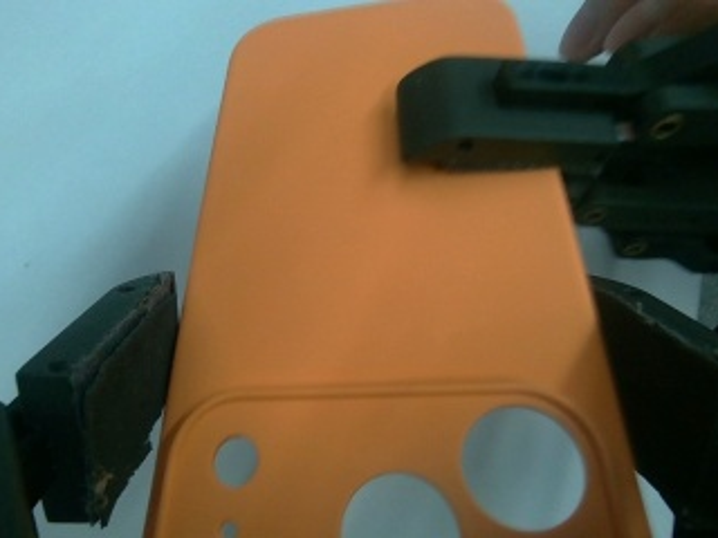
Input: Along the viewing direction, how far away is the spot at pixel (481, 297)? Measure in centimetres.
Output: About 8.0cm.
Input: camera to the spot at pixel (54, 119) distance pls
Measure in centimetres.
Output: About 19.9cm.
Input: What distance is the spot at pixel (488, 308) from the camera at? Measure in centimetres.
Output: About 7.9cm.
Input: Is the distance from the camera to the spot at pixel (279, 72) greater than the distance to the spot at pixel (586, 131)? (yes/no)
Output: Yes.
Input: Give me the range from the camera to the spot at pixel (663, 180). Measure in centimetres.
Output: About 11.2cm.
Input: Checking: how far is the spot at pixel (375, 81) from my camera right now? Measure in centimetres.
Output: About 10.0cm.
